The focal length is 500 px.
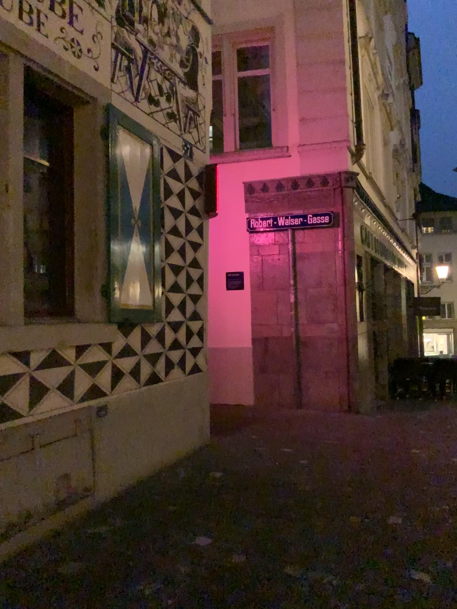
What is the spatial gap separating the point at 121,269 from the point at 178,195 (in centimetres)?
119

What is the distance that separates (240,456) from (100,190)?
2.65m

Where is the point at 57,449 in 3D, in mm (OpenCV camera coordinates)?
(-1075, 958, 3182)

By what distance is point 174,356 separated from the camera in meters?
4.63

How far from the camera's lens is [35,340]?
2.99 meters

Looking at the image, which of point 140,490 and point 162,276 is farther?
point 162,276

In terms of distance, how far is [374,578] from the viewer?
8.32 feet

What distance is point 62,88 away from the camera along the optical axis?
341 cm

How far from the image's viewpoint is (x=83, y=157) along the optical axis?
3660mm

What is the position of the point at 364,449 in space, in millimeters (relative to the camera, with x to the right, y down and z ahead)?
(1306, 1451, 4820)

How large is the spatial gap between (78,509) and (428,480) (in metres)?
2.62

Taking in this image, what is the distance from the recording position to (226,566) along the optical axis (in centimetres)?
263

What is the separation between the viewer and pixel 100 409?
11.8 feet

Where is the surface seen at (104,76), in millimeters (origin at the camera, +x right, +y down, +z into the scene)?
(-903, -1632, 3711)

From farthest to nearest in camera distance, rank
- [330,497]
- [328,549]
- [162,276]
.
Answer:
1. [162,276]
2. [330,497]
3. [328,549]

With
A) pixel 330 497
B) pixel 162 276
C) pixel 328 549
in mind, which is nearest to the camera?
pixel 328 549

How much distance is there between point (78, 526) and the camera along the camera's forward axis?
3.12 meters

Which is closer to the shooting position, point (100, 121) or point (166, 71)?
point (100, 121)

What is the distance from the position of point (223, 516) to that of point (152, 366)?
4.72ft

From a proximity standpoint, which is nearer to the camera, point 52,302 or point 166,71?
point 52,302

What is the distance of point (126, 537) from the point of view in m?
2.96

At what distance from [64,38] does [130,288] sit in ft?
5.80

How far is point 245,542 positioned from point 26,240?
220cm
